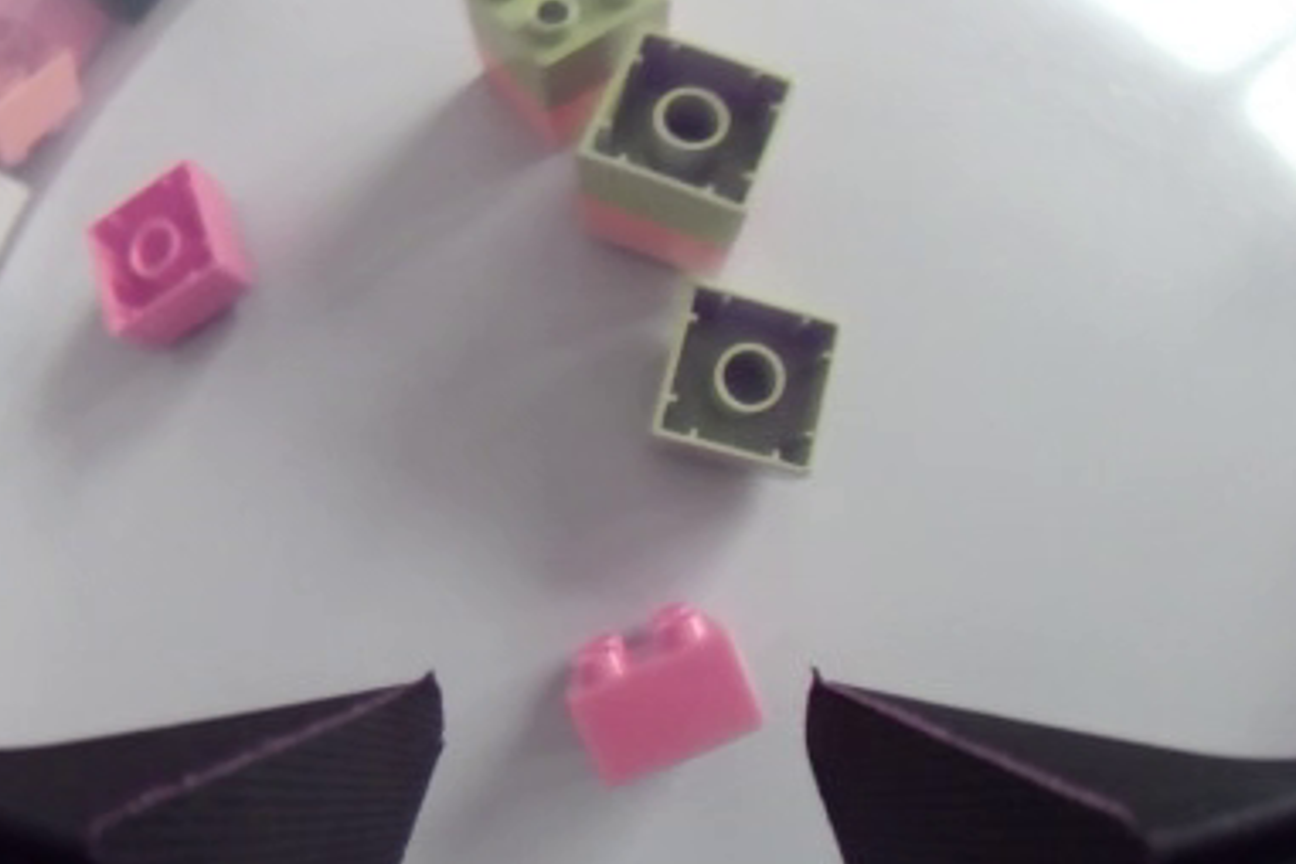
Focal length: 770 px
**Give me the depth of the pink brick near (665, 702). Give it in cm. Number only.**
13.2

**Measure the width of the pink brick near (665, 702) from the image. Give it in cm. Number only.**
3.1

